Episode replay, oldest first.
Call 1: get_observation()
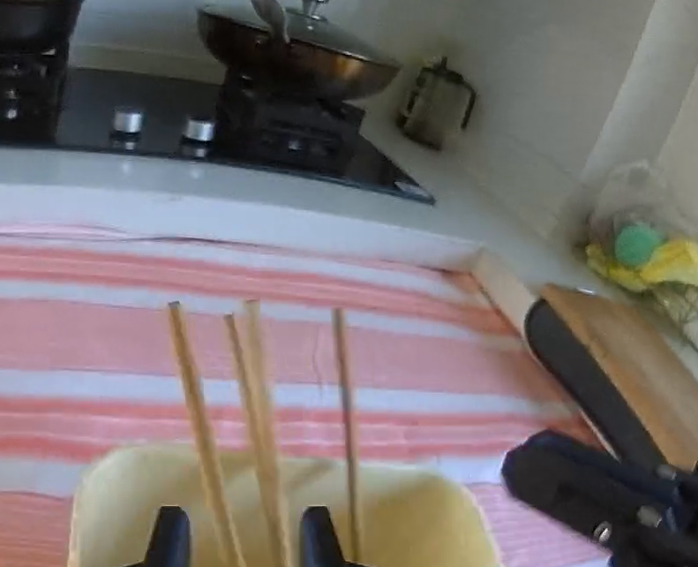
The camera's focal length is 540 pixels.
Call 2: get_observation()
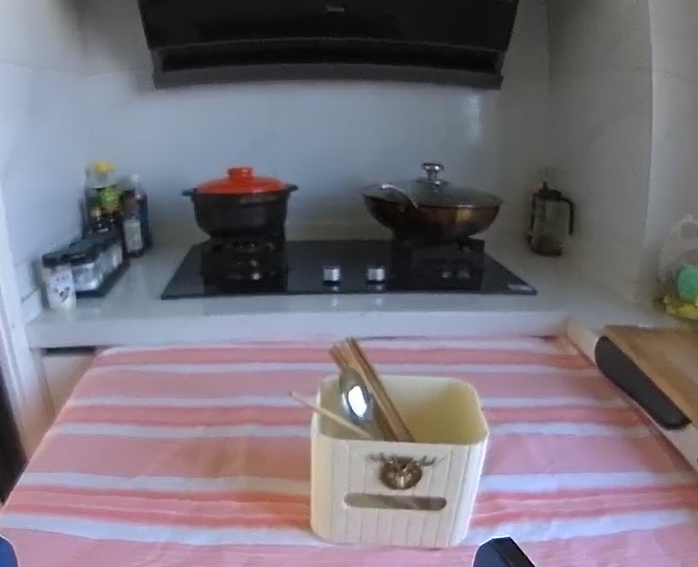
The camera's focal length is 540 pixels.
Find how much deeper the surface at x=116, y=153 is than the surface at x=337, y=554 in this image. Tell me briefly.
Just about 34.3in.
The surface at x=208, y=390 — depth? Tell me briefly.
It's about 30.1in away.
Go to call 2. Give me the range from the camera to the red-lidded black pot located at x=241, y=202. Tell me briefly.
Somewhere near 43.5in.
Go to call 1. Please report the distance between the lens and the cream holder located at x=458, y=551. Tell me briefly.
About 8.0in from the camera.
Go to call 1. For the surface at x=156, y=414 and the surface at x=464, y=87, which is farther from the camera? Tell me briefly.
That's the surface at x=464, y=87.
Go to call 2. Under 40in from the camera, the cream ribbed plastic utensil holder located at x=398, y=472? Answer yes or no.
Yes.
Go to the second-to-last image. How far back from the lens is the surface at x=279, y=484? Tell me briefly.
Looks like 7.3in.
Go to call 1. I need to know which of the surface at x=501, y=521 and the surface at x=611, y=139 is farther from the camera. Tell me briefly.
The surface at x=611, y=139, by depth.
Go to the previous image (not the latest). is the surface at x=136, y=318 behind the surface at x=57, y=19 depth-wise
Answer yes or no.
No.
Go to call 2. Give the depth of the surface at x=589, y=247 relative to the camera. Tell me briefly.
About 51.2in.
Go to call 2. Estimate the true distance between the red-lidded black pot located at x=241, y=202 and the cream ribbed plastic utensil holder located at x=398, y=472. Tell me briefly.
30.5in
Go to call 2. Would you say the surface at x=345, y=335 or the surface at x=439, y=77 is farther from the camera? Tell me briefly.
I'd go with the surface at x=439, y=77.
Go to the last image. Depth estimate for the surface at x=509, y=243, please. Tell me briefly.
The camera is 60.1in from the surface at x=509, y=243.
